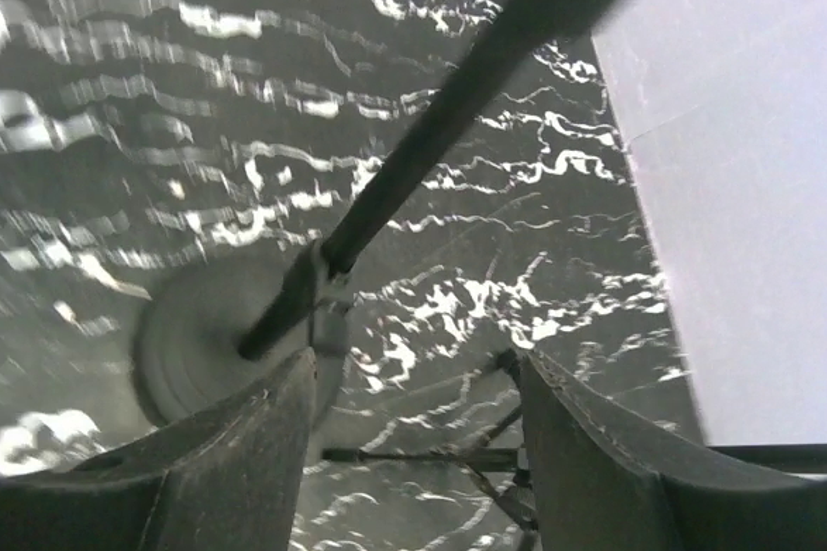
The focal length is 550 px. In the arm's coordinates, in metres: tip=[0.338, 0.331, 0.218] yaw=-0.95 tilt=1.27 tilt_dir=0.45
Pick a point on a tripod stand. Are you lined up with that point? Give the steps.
Tripod stand: at (479, 460)
Going straight down, the gripper lands at: (248, 431)
Gap right in the picture ≈ 0.139 m
Gap up in the picture ≈ -0.011 m
Picture right, in the arm's axes = (cos(yaw), sin(yaw)) = (cos(-0.95), sin(-0.95)) = (0.582, -0.813)
Picture up, in the arm's axes = (-sin(yaw), cos(yaw)) = (0.813, 0.582)
Move = gap right * picture right + gap up * picture up = 0.139 * (0.582, -0.813) + (-0.011) * (0.813, 0.582) = (0.072, -0.119) m
Goal = tip + move = (0.338, 0.331) + (0.072, -0.119) = (0.410, 0.212) m
Length of the move = sqrt(0.072^2 + (-0.119)^2) = 0.139 m
Lined up (within 0.02 m)? 0.139 >= 0.02, so no
